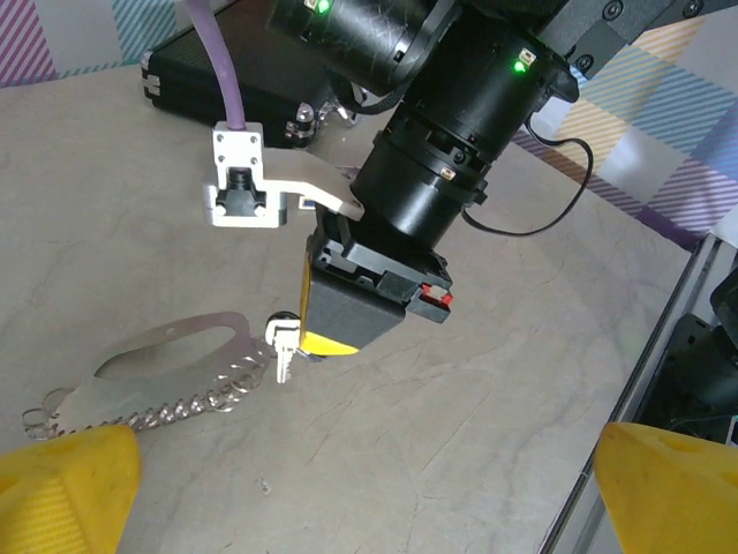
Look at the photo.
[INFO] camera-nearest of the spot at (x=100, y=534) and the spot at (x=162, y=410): The spot at (x=100, y=534).
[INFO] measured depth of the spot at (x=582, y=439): 378 mm.
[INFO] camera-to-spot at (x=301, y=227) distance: 471 mm.
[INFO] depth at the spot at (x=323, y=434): 334 mm.
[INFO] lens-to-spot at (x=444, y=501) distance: 320 mm.
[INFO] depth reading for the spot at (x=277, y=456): 316 mm.
